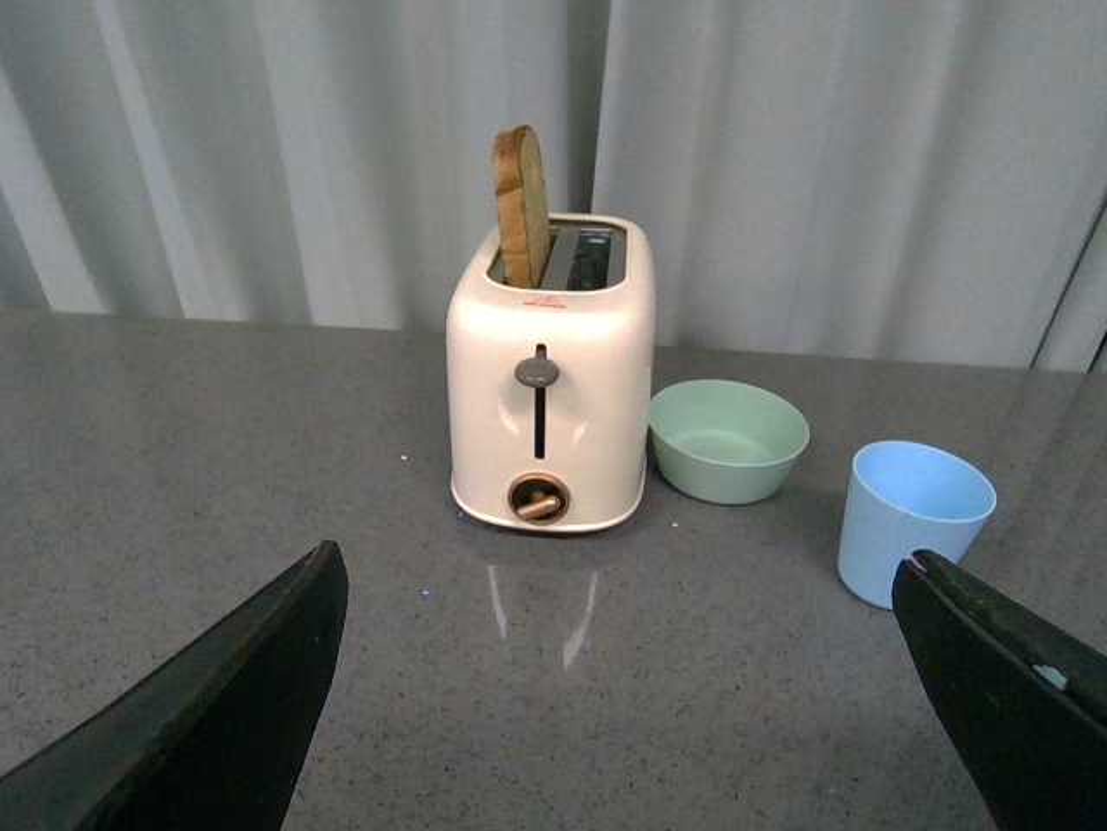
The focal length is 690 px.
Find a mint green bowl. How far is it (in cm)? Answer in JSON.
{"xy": [729, 437], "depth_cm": 57.4}
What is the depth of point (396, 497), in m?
0.503
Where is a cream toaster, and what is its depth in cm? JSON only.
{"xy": [547, 362], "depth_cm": 37.1}
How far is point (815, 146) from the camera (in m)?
0.617
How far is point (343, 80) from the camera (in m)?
0.608
